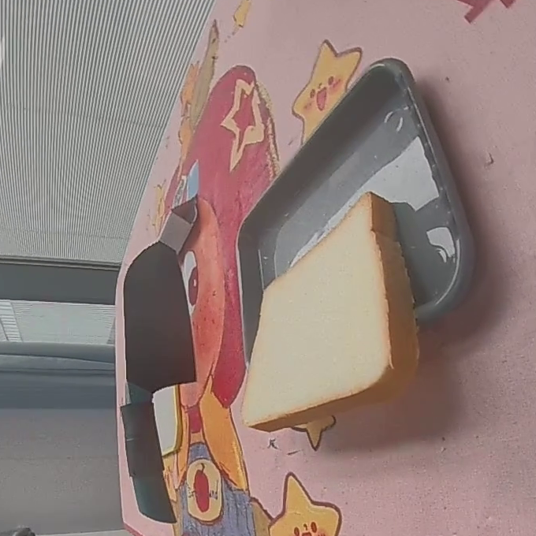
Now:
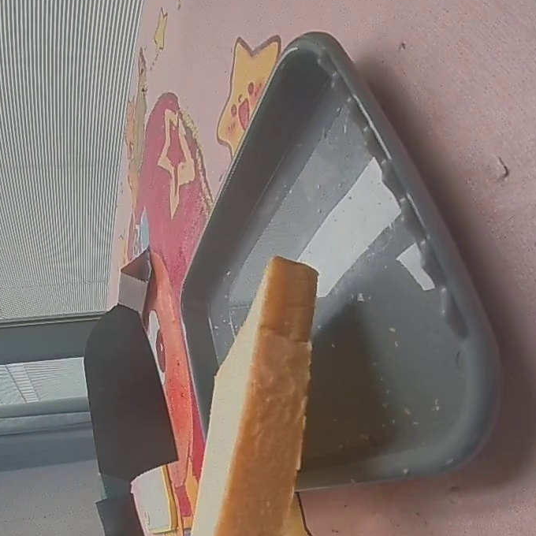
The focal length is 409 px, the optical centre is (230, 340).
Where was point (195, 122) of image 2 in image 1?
[271, 95]
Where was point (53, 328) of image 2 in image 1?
[49, 270]
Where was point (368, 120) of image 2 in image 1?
[420, 120]
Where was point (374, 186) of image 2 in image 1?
[415, 159]
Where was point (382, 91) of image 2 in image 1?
[430, 104]
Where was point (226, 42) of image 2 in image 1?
[313, 40]
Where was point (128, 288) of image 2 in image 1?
[173, 227]
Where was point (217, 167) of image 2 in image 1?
[287, 134]
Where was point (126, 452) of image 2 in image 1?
[153, 365]
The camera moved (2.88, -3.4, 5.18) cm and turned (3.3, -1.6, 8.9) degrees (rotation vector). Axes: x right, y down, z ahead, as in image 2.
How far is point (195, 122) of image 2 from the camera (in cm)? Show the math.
In image 1: (271, 95)
Lens distortion: too large to triangulate
Depth ≈ 21.4 cm
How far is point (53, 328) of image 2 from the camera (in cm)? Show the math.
In image 1: (49, 270)
Lens distortion: too large to triangulate
Depth ≈ 166.4 cm
